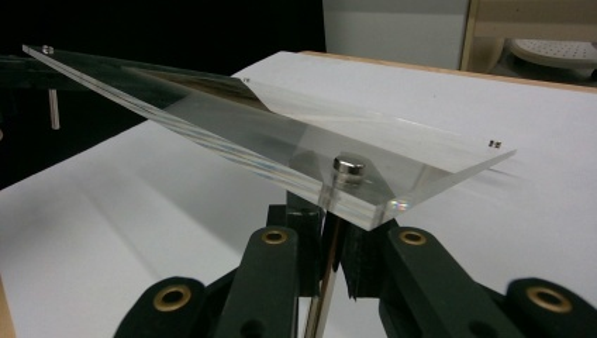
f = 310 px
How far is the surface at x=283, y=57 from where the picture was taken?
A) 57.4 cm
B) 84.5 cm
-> A
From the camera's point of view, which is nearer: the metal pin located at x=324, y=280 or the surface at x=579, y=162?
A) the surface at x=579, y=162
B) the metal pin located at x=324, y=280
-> B
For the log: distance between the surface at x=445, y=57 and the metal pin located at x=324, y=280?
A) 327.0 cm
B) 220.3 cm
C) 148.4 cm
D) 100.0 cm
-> C
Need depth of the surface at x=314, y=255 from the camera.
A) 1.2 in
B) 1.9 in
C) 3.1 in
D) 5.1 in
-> C
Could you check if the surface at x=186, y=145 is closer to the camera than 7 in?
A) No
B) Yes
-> A
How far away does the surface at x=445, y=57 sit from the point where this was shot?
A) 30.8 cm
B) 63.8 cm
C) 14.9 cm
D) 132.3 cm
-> D
